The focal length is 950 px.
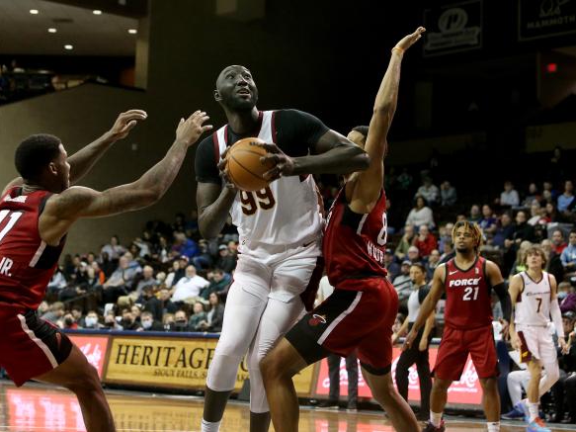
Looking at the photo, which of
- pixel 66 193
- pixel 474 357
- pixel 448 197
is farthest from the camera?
pixel 448 197

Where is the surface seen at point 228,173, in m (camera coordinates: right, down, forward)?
(-0.30, -0.22, 4.85)

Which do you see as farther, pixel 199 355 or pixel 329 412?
pixel 199 355

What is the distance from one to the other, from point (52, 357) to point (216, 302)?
461 inches

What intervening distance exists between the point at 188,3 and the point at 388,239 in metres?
10.5

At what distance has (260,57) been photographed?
94.9ft

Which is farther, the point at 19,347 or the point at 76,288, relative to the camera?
the point at 76,288

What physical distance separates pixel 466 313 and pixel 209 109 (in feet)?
64.6

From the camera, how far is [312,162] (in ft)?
15.9

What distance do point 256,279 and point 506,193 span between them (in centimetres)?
1572

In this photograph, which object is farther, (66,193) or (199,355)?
(199,355)

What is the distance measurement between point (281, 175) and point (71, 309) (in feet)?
55.5

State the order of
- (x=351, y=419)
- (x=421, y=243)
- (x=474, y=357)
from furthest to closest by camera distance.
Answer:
(x=421, y=243) > (x=351, y=419) > (x=474, y=357)

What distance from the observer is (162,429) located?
30.1 ft

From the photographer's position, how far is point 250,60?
28.7 m

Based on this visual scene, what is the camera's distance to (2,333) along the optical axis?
4678 mm

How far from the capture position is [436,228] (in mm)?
20141

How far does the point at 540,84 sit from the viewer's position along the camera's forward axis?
28.7 m

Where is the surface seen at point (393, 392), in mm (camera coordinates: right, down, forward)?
(639, 1070, 5753)

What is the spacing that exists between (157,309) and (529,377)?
844cm

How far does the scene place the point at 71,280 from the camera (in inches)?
917

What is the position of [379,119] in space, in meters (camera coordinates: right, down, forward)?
(0.52, -0.54, 5.35)

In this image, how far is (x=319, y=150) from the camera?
525cm
